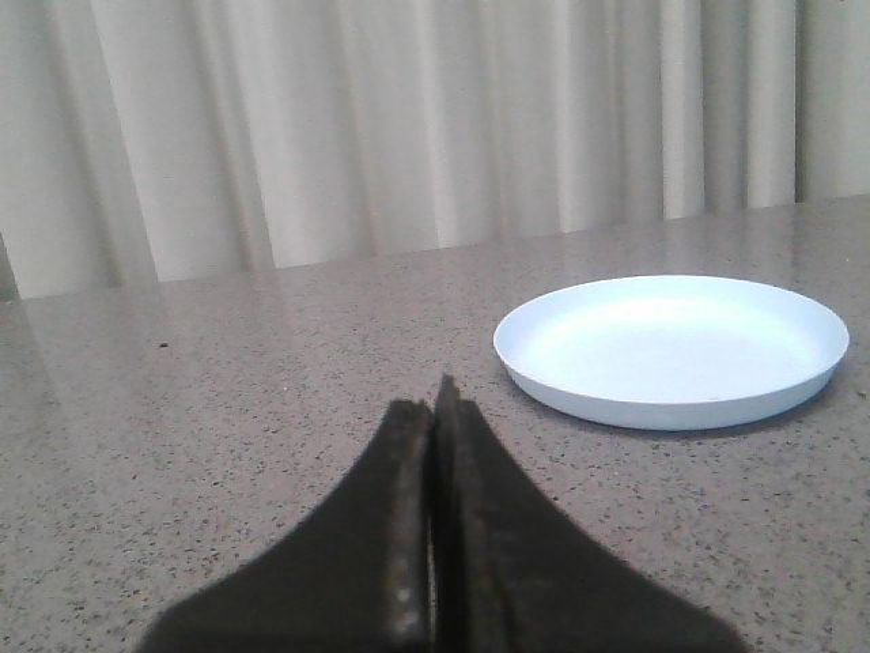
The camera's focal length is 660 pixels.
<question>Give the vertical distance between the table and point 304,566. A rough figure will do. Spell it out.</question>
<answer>twelve centimetres</answer>
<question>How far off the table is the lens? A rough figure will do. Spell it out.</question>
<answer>seventeen centimetres</answer>
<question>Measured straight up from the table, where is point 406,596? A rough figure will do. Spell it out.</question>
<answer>twelve centimetres</answer>
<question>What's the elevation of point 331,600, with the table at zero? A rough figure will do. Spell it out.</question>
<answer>twelve centimetres</answer>
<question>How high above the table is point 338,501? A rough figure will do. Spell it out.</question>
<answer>twelve centimetres</answer>
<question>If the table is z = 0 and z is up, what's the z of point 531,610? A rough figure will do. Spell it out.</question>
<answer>twelve centimetres</answer>
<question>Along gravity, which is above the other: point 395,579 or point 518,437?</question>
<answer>point 395,579</answer>
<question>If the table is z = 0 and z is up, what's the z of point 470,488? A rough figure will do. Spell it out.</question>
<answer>twelve centimetres</answer>
